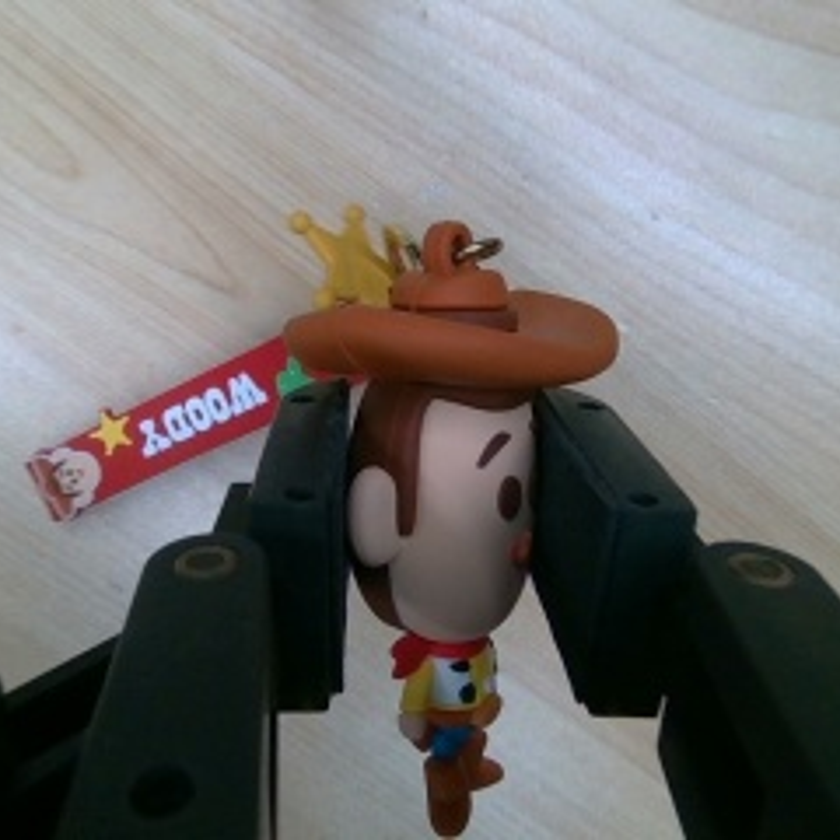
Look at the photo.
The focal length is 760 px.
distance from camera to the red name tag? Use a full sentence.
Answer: From where the picture was taken, the red name tag is about 18.0 centimeters away.
